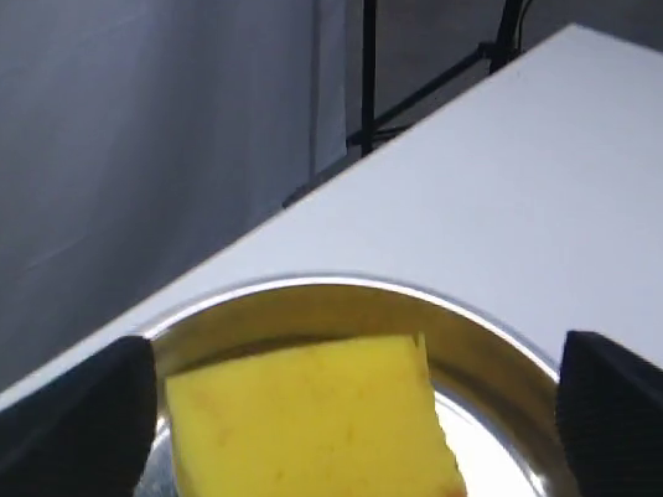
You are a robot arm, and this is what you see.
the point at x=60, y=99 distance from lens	0.797 meters.
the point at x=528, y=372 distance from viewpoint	0.280 meters.
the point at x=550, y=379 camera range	0.270 meters.
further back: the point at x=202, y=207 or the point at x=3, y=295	The point at x=202, y=207.
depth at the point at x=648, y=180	0.450 meters.
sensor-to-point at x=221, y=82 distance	0.992 meters.
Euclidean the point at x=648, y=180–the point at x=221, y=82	0.716 meters.
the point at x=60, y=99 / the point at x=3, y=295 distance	0.277 meters.
